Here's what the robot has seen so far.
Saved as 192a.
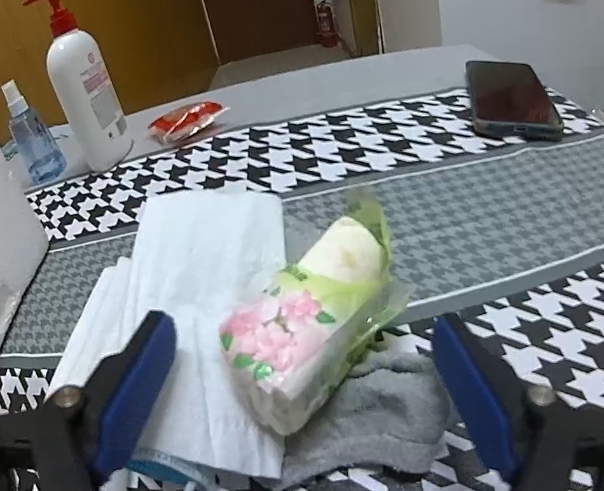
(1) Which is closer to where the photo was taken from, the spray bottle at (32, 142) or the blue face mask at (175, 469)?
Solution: the blue face mask
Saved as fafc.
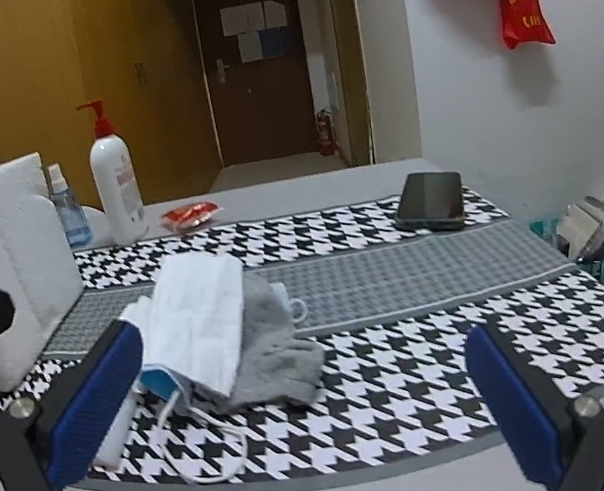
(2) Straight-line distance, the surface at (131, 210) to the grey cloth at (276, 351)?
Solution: approximately 345 millimetres
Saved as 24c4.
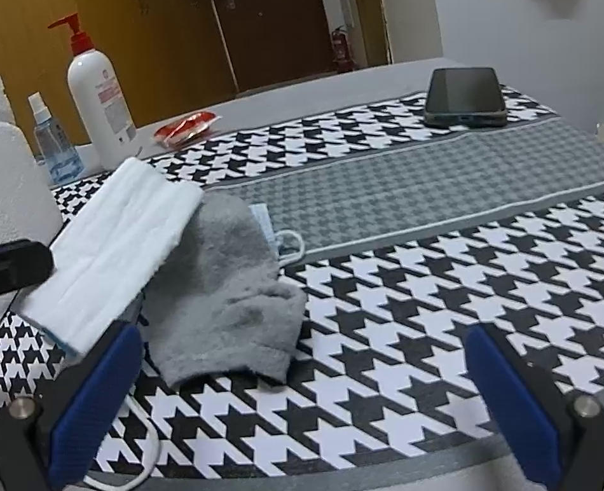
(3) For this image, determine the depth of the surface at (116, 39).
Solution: approximately 1422 millimetres
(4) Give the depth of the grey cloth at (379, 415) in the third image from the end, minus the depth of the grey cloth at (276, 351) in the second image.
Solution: -126 millimetres
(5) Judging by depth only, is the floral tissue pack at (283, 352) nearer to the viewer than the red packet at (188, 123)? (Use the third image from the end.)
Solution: yes
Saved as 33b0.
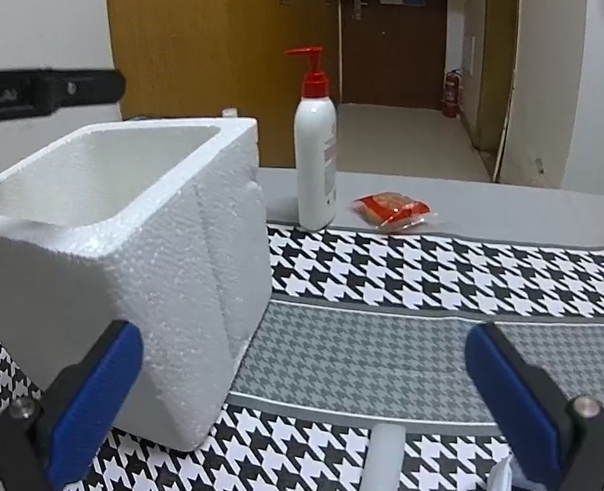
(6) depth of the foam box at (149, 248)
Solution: approximately 158 millimetres
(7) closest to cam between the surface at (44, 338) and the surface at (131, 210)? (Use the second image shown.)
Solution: the surface at (44, 338)
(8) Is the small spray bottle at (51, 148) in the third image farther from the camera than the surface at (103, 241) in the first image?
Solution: yes
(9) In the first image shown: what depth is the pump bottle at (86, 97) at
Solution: approximately 314 millimetres
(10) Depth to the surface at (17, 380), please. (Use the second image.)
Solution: approximately 247 millimetres
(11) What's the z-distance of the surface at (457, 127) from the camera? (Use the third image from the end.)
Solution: approximately 1348 millimetres
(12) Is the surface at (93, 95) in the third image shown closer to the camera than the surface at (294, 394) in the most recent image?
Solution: no
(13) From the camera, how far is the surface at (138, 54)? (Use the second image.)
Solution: approximately 1908 millimetres
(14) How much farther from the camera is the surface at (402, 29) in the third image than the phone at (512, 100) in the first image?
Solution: 1272 millimetres
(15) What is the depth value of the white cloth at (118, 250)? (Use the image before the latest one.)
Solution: approximately 172 millimetres
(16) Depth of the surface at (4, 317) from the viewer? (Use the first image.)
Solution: approximately 206 millimetres
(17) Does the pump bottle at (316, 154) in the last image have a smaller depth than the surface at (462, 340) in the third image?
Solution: no
